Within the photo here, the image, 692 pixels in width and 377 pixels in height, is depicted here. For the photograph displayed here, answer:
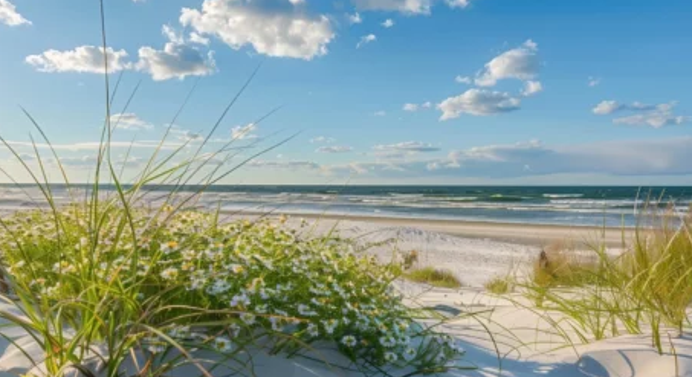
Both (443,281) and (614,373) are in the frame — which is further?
(443,281)

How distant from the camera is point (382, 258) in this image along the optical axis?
9665 millimetres

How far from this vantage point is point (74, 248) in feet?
7.40

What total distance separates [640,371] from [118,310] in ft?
9.39

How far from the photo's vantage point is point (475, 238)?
639 inches

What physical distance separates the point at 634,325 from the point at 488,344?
97cm

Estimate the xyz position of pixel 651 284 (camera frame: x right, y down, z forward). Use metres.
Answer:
(2.16, 0.69, 3.55)

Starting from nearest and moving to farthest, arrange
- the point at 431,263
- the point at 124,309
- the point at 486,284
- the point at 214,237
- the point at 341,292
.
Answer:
the point at 124,309 → the point at 341,292 → the point at 214,237 → the point at 486,284 → the point at 431,263

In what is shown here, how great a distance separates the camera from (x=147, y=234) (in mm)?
2456

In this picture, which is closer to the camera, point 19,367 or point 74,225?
point 19,367

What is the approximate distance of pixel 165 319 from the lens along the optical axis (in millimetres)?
2241

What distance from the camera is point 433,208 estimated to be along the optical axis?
31.9 meters

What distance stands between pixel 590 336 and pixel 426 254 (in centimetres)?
824

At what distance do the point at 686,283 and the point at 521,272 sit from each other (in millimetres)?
5257

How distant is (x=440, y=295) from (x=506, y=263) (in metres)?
5.46

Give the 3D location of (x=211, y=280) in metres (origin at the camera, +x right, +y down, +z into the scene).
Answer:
(-0.65, 0.44, 2.30)

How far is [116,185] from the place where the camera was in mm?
2024

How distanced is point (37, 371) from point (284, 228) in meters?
1.84

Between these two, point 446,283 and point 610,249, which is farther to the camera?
point 610,249

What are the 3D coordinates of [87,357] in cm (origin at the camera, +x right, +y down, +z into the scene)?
(-106, 70, 193)

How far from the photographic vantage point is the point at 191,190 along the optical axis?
8.45 ft

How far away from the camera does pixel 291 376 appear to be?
216 centimetres

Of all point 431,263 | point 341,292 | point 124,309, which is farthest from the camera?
point 431,263
